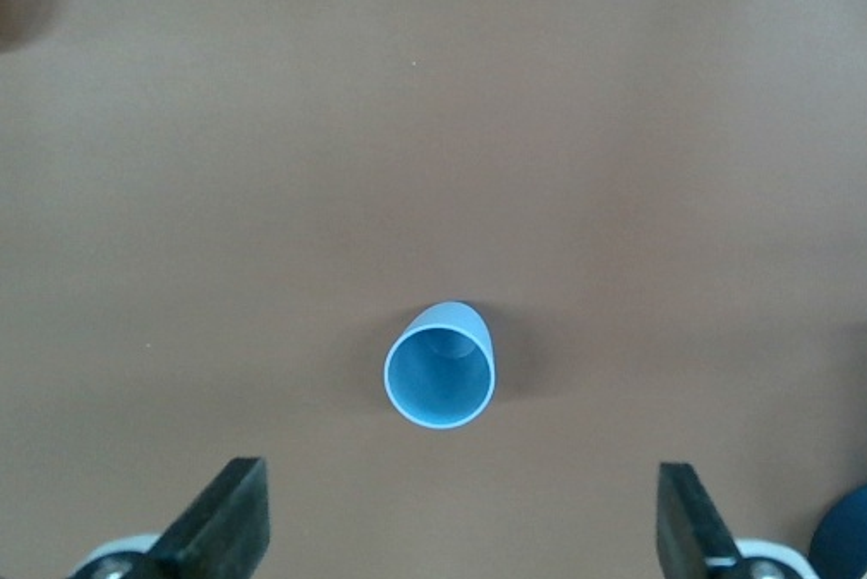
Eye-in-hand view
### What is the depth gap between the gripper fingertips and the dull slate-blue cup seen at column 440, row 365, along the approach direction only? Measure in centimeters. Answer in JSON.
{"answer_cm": 38.1}

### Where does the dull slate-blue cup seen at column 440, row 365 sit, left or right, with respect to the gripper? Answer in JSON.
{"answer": "left"}

